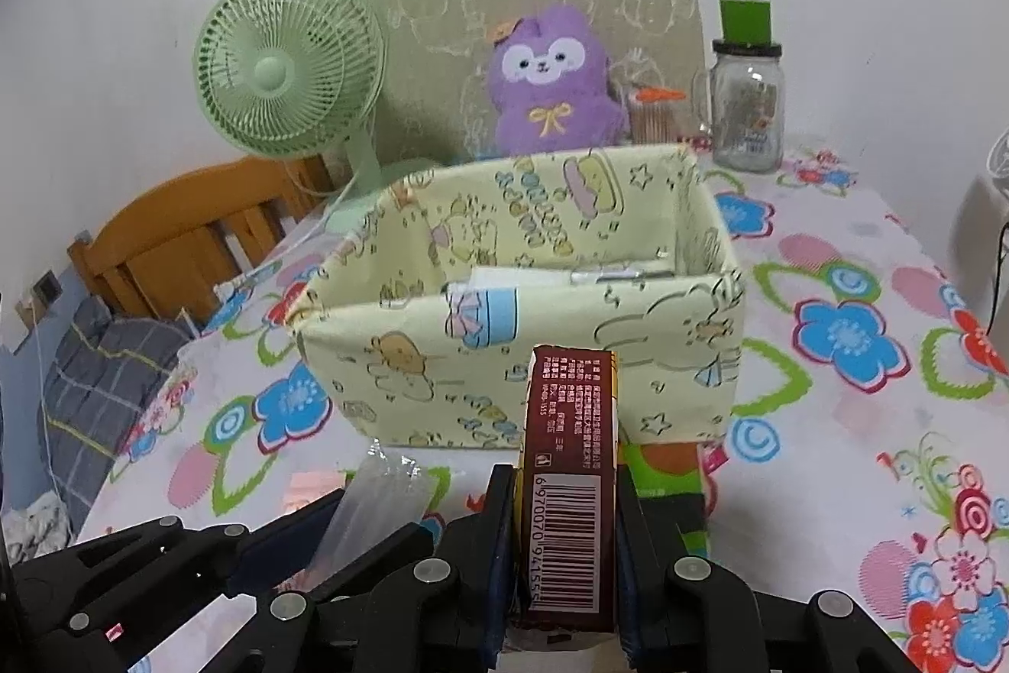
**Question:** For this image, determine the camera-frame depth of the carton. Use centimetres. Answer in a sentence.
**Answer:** The distance between the lens and the carton is 9.5cm.

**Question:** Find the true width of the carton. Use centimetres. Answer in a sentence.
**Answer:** To fit around the carton, the fingers should spread 2.1cm.

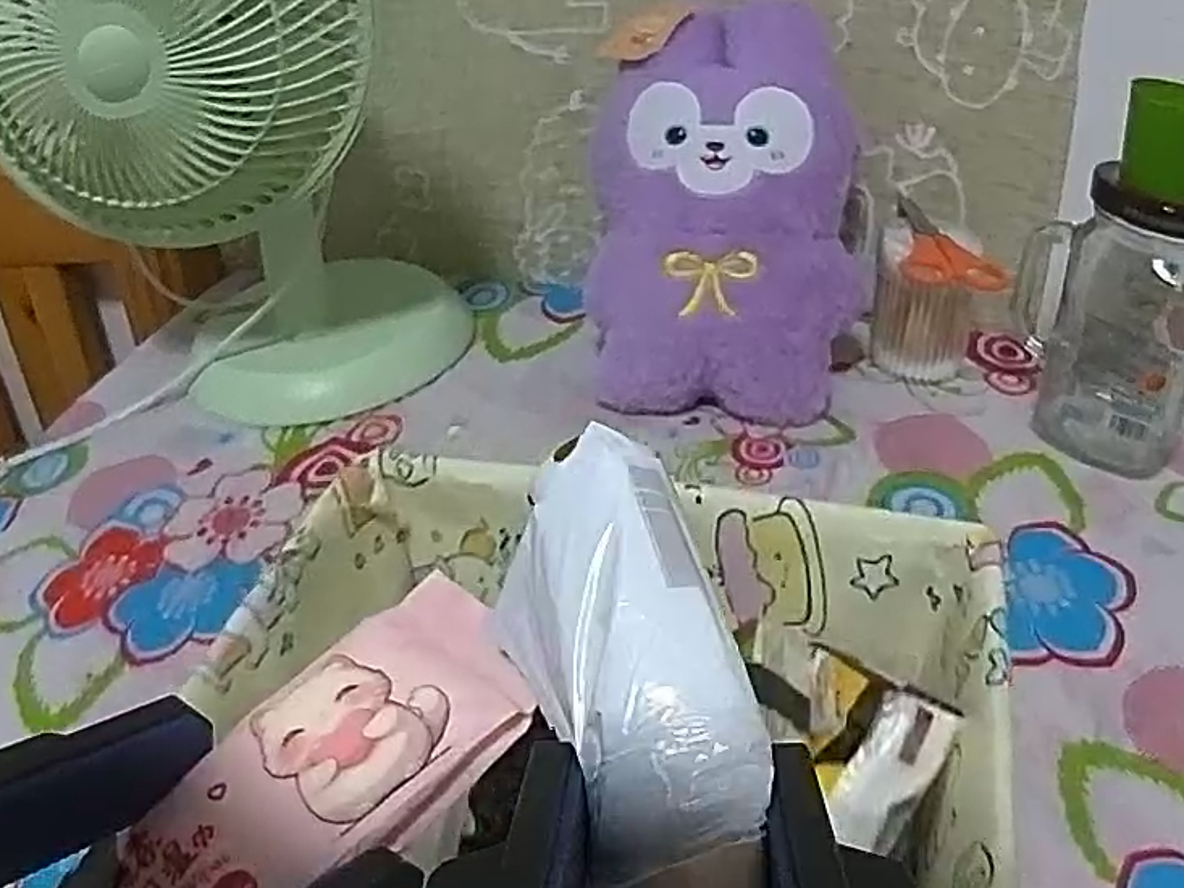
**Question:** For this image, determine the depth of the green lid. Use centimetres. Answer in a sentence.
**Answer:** The distance between the lens and the green lid is 36.6cm.

